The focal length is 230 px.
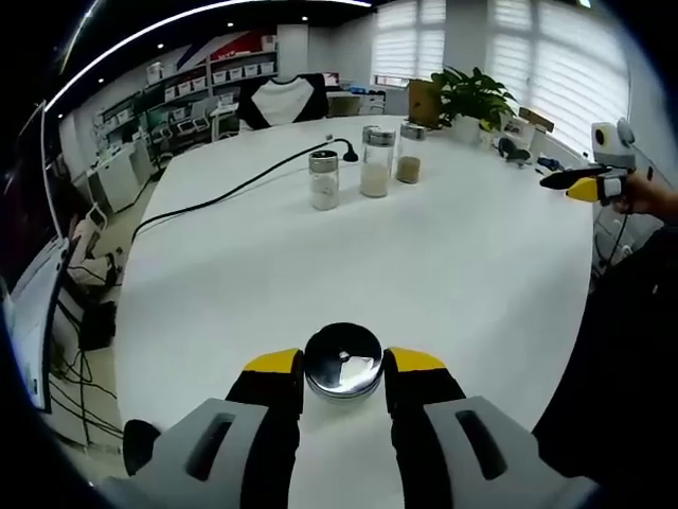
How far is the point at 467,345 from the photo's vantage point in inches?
7.54

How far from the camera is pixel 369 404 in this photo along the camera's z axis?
155 mm

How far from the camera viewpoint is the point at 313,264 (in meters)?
0.27

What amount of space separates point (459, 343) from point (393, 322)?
7.4 centimetres

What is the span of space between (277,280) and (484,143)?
971 millimetres

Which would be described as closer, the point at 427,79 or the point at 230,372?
the point at 230,372

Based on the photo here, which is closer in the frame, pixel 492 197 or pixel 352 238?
pixel 352 238

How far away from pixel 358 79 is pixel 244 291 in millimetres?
4750

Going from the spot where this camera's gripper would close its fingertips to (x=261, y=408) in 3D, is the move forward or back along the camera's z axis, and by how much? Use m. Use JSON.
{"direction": "back", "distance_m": 0.066}

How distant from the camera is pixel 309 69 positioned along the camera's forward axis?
11.564 feet

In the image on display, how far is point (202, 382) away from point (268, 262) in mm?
166

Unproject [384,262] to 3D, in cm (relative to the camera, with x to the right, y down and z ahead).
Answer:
(4.7, 1.2, 27.5)

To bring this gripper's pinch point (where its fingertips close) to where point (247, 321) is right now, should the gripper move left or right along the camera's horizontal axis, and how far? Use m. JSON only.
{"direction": "left", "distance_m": 0.101}

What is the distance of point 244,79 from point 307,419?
4.99 m

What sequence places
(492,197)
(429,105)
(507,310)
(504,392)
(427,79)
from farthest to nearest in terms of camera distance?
1. (427,79)
2. (429,105)
3. (492,197)
4. (507,310)
5. (504,392)

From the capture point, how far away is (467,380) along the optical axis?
16.4cm

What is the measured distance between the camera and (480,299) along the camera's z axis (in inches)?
9.14

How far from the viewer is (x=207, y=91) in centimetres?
285.3

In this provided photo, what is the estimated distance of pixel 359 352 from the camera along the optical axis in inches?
4.02

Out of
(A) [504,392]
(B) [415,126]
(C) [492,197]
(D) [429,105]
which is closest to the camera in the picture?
(A) [504,392]

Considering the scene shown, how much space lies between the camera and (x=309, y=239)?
304 mm

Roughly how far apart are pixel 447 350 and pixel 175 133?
15.268 ft

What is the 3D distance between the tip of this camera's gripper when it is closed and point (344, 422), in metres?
0.09

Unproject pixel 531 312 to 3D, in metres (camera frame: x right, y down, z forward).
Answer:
(0.244, 0.079, 0.211)

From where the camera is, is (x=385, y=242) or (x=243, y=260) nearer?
(x=243, y=260)

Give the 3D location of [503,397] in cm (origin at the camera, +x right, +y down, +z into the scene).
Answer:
(15.5, 14.2, 14.3)

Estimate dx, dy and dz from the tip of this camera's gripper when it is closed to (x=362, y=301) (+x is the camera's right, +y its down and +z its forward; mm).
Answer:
(20, 2, 109)
